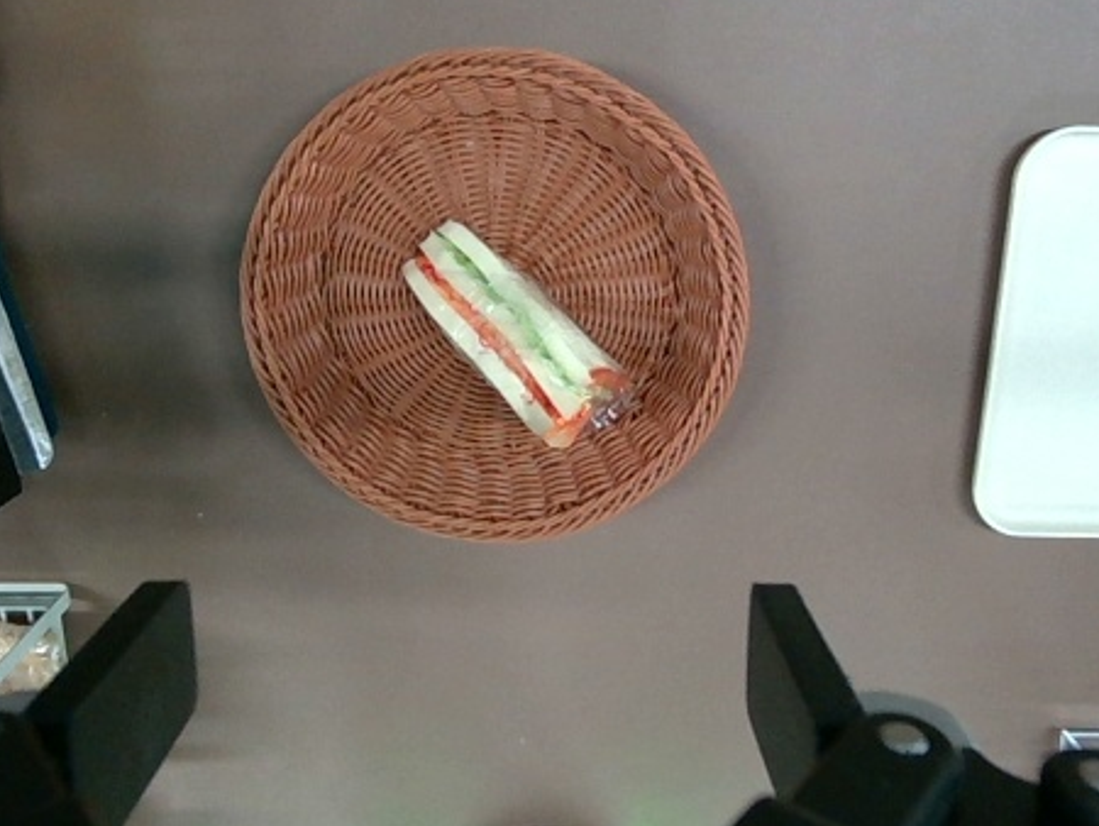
Query: From this photo, how wide is the basket?
Result: Around 29.2 cm, I'd say.
Query: I want to know how far the basket is from the camera.
Result: Its depth is about 58.6 cm.
Query: The sandwich is how far from the camera?
Result: Roughly 50.8 cm from the viewpoint.
